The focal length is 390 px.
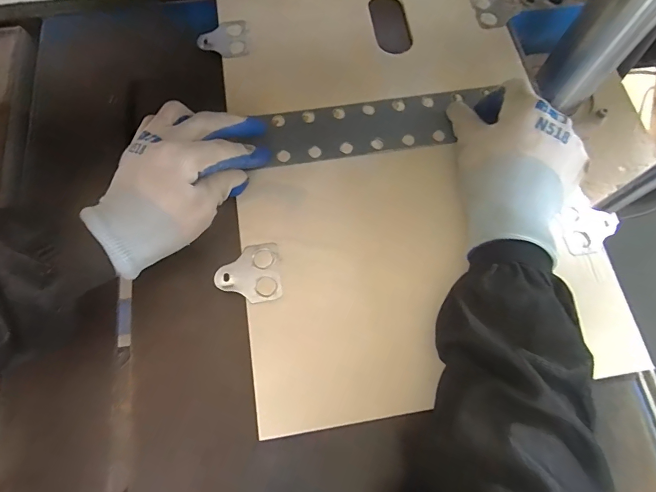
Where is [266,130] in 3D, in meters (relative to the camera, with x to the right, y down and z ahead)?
(-0.057, -0.108, 0.365)

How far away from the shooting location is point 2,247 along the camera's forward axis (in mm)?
231

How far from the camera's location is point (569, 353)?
241mm

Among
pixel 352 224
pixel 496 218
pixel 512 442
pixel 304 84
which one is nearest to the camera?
pixel 512 442

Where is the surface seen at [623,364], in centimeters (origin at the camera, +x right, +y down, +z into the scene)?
(23.3, 9.4, 30.6)

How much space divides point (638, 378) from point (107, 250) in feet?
1.368

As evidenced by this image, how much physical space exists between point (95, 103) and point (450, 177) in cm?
35.3

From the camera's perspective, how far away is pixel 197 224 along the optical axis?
0.303 m

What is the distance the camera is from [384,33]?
42.1cm

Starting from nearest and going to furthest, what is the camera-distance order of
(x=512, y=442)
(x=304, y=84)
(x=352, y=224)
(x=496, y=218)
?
(x=512, y=442), (x=496, y=218), (x=352, y=224), (x=304, y=84)

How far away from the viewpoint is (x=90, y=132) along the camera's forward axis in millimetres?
383

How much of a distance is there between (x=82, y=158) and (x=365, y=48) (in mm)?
308

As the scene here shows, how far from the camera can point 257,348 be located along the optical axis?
30.0 centimetres

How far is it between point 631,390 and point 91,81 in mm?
559

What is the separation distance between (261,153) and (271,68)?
121 millimetres

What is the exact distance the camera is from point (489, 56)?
1.339 feet

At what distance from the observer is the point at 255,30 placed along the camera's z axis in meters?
0.418

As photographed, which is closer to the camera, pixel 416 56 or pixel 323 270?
pixel 323 270

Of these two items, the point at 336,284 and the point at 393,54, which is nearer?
the point at 336,284

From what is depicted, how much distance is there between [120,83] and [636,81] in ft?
5.943

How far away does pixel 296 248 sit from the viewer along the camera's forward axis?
12.90 inches

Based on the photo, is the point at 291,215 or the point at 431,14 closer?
the point at 291,215

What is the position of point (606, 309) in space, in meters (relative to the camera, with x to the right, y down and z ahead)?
(0.228, 0.052, 0.318)
